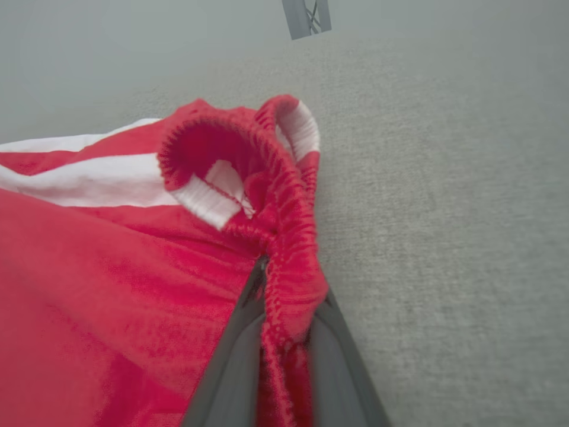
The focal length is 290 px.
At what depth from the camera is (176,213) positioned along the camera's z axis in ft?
0.413

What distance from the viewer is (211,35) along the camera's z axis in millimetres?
537

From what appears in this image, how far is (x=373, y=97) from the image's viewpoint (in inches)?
6.33

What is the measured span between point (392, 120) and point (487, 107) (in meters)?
0.040

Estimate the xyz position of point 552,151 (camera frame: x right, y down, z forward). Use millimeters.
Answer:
(98, -23, 106)

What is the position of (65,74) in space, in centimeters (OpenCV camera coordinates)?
(-44.1, -28.0, 59.4)

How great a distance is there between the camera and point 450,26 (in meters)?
0.199

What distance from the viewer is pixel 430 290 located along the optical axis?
3.36 inches

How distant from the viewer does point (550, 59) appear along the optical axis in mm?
144

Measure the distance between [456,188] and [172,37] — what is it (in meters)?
0.591

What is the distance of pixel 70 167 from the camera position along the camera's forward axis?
0.153 m

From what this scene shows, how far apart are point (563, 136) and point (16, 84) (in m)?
0.868

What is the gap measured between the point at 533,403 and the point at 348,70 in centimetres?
18.8

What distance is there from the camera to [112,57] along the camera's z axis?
1.866 feet

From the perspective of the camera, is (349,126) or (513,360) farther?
(349,126)

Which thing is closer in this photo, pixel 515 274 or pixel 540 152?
pixel 515 274

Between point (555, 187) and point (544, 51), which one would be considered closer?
point (555, 187)
